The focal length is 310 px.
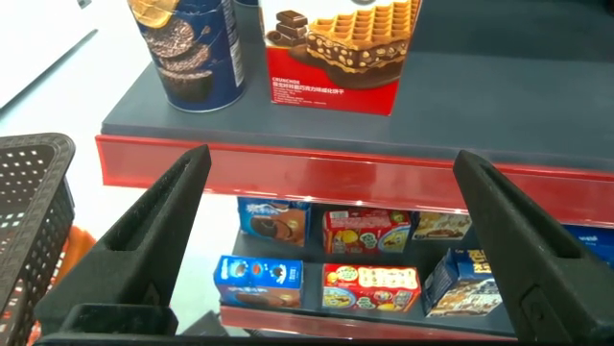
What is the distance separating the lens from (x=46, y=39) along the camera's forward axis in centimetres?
170.4

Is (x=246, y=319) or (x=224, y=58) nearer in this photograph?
(x=224, y=58)

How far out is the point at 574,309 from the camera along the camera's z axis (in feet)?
0.222

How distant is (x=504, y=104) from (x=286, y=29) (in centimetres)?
18.2

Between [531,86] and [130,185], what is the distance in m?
0.338

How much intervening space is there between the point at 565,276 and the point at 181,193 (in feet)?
0.349

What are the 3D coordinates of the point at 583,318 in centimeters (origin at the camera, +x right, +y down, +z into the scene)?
(5.8, 3.0, 6.5)

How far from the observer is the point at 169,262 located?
0.298 ft

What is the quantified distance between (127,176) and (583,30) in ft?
1.559

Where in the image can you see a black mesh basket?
(34, 211)

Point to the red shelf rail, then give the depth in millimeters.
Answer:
(317, 173), 222 millimeters

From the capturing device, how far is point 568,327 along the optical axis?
69mm

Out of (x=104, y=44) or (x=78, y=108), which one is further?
(x=104, y=44)

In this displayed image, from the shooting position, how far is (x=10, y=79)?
154.3cm

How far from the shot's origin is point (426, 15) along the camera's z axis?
1.148 feet

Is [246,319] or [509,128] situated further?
[246,319]

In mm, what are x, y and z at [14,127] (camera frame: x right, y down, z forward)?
(-1391, -233, 1467)

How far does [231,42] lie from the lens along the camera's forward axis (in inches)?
8.62

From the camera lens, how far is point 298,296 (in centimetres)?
49.2
